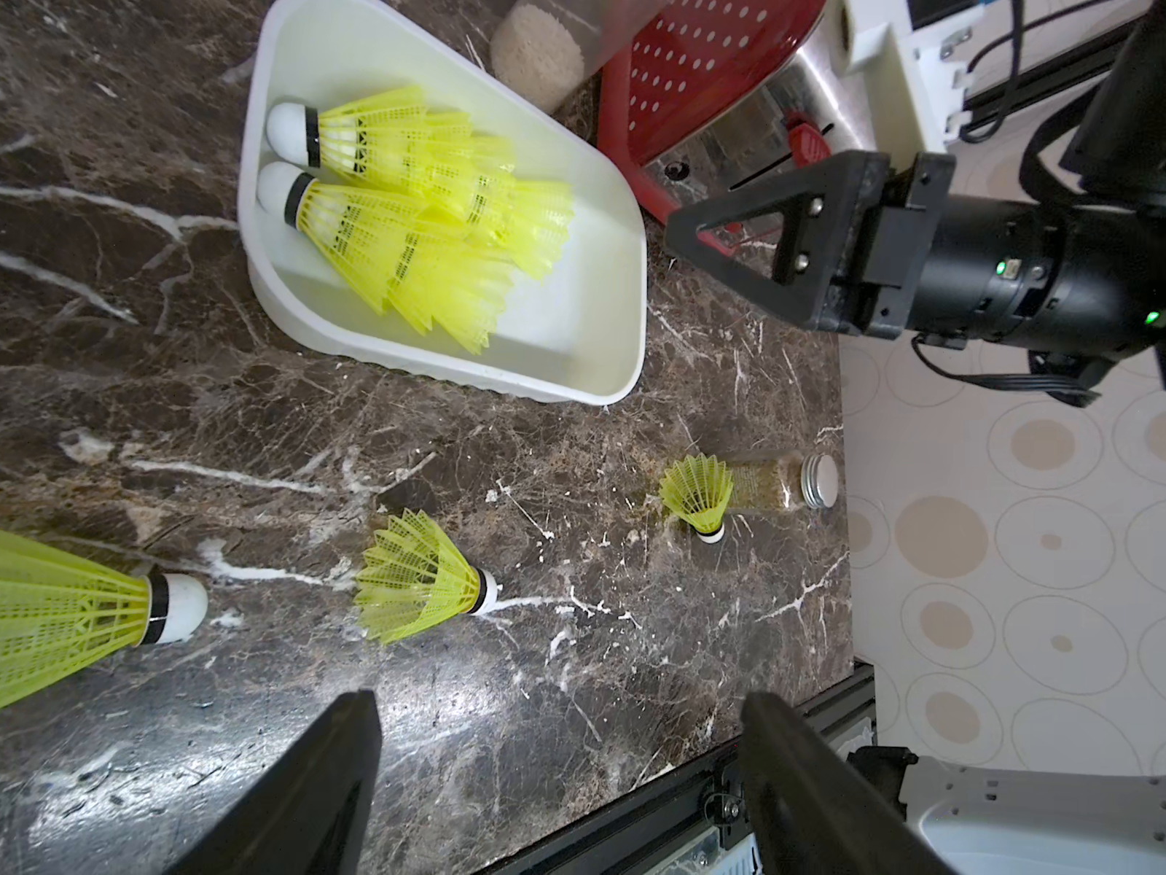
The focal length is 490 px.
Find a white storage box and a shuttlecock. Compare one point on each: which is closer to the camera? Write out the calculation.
White storage box: pixel (338, 49), depth ~ 24.5 cm
Shuttlecock: pixel (697, 481), depth ~ 44.5 cm
Depths: 24.5 < 44.5
Closer to the camera: white storage box
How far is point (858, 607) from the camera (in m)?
0.752
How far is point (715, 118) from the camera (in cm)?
34.6
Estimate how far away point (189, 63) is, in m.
0.243
